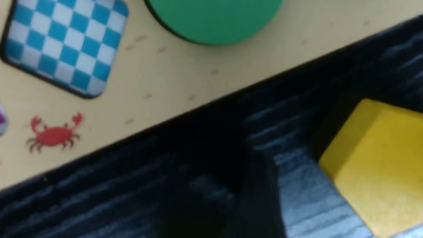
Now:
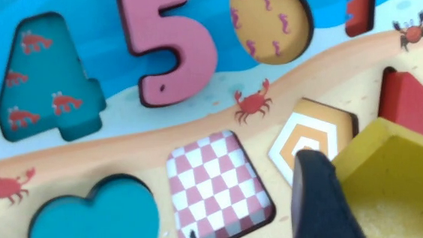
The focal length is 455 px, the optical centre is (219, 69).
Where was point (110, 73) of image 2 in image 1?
out of view
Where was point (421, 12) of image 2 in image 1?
out of view
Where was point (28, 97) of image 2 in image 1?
out of view
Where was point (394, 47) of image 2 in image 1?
out of view
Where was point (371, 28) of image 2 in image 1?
out of view
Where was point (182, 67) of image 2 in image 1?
out of view
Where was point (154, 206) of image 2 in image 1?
out of view
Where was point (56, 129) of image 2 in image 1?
out of view
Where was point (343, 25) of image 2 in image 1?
out of view
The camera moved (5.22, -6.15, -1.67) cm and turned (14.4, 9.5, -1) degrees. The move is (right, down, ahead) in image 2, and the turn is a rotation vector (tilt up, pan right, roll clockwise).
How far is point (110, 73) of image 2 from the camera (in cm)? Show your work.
In image 1: out of view, so can't triangulate
Depth by eye ≈ 14.2 cm
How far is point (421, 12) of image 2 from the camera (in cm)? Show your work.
In image 1: out of view, so can't triangulate
Depth by eye ≈ 17.9 cm
